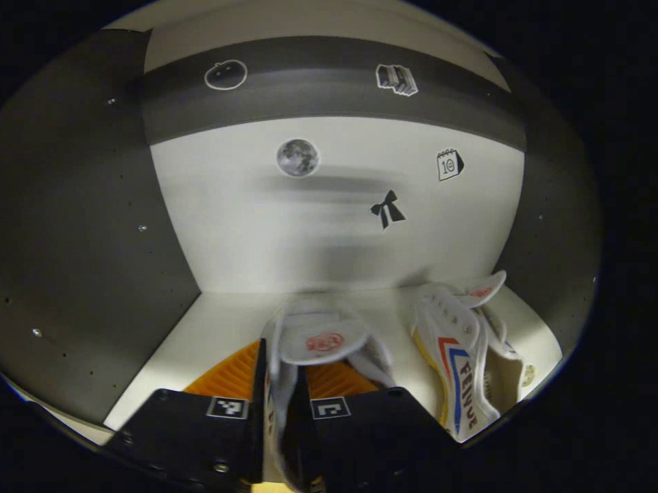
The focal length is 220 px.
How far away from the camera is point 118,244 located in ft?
0.396

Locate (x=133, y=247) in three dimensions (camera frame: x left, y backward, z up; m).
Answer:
(0.177, -0.142, 0.000)

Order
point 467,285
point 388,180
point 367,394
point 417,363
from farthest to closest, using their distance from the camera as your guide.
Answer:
point 467,285, point 388,180, point 417,363, point 367,394

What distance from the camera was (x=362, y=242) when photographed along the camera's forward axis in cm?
25.4

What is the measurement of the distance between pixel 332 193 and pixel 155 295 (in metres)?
0.221

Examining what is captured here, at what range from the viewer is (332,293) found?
29.3 cm

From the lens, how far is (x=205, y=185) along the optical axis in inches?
7.48

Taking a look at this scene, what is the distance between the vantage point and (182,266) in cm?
22.9

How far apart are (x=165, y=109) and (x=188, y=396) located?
0.261 metres

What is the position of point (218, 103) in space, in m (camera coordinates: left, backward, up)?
(0.092, -0.143, 0.154)

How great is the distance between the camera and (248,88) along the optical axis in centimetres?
14.0

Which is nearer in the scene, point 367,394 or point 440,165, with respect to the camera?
point 367,394

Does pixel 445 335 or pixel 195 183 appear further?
pixel 195 183

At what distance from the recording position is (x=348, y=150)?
0.190m

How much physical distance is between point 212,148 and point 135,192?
91 mm

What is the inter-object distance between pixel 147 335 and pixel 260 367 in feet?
0.484

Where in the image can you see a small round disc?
(529,373)

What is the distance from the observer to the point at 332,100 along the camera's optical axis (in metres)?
0.159

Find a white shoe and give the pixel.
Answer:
(321, 342)
